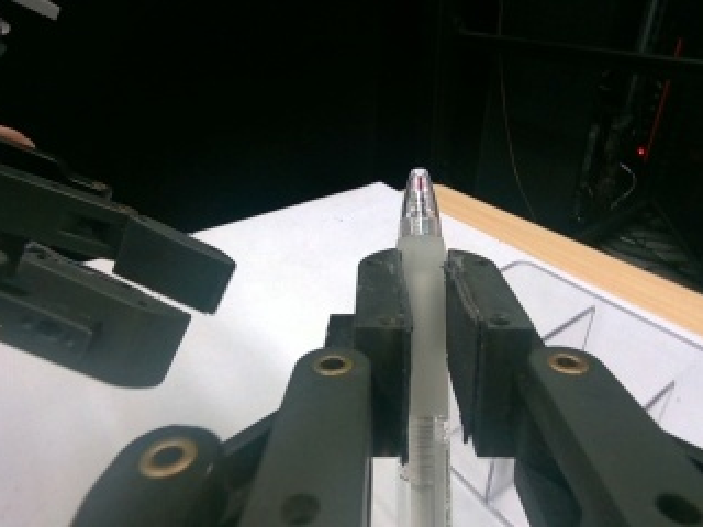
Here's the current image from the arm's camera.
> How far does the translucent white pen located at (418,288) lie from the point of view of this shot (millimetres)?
90 millimetres
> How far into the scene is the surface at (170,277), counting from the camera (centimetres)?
18.0 centimetres
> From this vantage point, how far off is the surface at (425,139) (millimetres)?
1354 millimetres
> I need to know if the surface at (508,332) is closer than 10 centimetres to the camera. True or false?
true
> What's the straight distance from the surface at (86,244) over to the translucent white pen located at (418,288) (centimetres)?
13.6 centimetres
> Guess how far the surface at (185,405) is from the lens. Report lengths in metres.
0.296 metres
